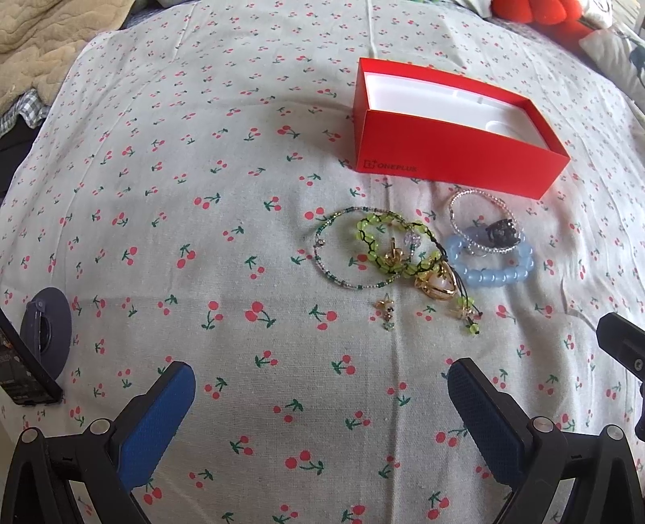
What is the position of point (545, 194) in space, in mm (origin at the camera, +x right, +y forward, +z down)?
(212, 218, -73)

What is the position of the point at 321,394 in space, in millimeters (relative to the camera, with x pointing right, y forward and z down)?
(0, 143, 63)

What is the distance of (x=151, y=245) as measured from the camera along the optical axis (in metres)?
0.183

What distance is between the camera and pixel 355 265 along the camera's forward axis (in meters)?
0.181

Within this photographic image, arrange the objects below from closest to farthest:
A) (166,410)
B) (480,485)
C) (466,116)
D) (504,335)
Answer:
(166,410)
(480,485)
(504,335)
(466,116)

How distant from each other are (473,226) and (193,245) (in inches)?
7.88

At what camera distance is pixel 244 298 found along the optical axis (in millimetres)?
170

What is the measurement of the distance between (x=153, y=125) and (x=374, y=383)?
0.987 ft

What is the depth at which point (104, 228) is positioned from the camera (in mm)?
193

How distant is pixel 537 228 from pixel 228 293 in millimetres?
245

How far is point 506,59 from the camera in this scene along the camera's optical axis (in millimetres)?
327

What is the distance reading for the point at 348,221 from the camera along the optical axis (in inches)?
7.67

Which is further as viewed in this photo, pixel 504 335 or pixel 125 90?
pixel 125 90

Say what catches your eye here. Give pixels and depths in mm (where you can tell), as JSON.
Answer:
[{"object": "open red box", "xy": [455, 161], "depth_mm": 196}, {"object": "clear bead bracelet", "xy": [460, 205]}, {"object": "blue bead bracelet", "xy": [489, 274]}, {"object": "green bead bracelet", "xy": [374, 241]}, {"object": "dark ring", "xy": [502, 233]}, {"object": "small earring", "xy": [388, 312], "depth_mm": 167}]

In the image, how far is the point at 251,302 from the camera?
0.554ft

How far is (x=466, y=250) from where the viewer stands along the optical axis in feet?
0.622

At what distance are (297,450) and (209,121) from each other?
267 millimetres

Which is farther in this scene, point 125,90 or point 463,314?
point 125,90
